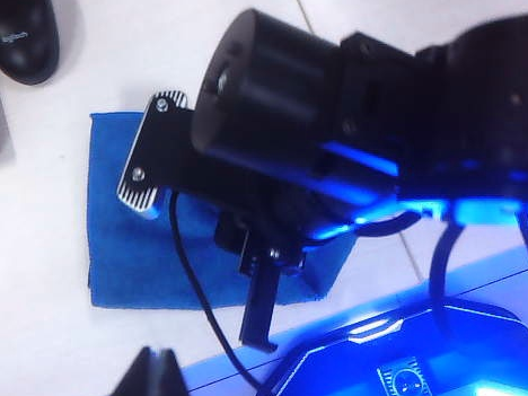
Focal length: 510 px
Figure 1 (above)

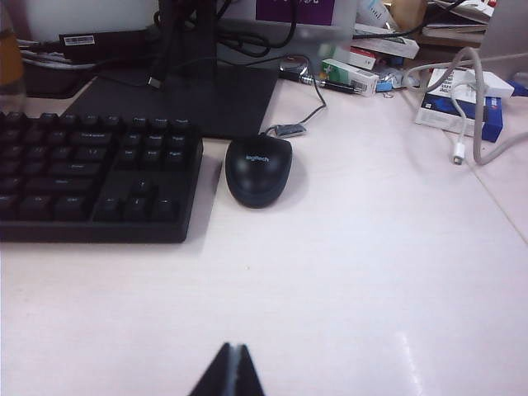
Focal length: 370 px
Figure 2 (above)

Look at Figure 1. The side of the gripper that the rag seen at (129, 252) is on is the left.
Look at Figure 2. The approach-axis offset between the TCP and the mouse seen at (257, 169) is 0.229 m.
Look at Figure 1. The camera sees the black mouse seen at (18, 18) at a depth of 0.412 m.
